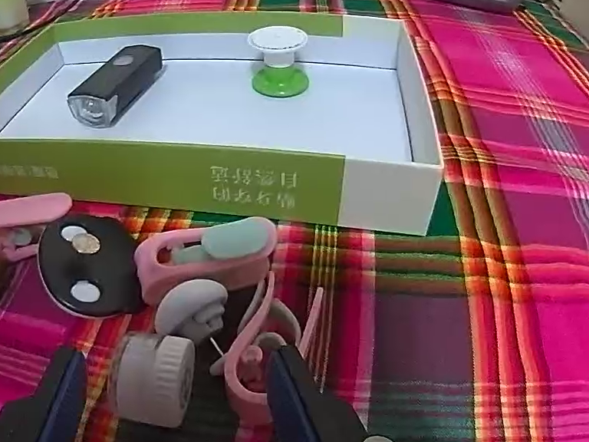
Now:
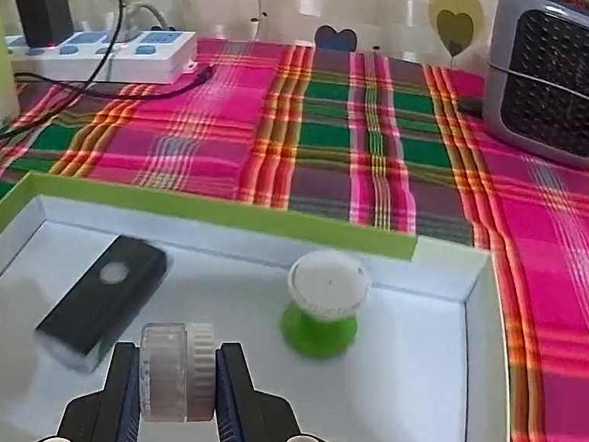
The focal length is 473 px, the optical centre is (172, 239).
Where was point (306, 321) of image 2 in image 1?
[267, 76]
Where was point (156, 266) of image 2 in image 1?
[154, 55]
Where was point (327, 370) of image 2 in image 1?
[288, 101]
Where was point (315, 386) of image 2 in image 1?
[280, 111]
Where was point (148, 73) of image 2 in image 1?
out of view
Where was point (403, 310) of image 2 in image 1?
[345, 75]
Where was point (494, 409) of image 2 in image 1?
[416, 92]
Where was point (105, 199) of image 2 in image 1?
[112, 33]
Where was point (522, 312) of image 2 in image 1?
[446, 75]
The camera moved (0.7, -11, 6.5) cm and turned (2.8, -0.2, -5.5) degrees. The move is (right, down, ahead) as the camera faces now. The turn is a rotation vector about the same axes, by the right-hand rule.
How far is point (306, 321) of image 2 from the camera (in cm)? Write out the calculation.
Match in image 1: (267, 76)
Lens distortion: too large to triangulate
Depth ≈ 19.3 cm
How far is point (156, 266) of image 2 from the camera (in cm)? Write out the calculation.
Match in image 1: (154, 55)
Lens distortion: too large to triangulate
Depth ≈ 20.9 cm
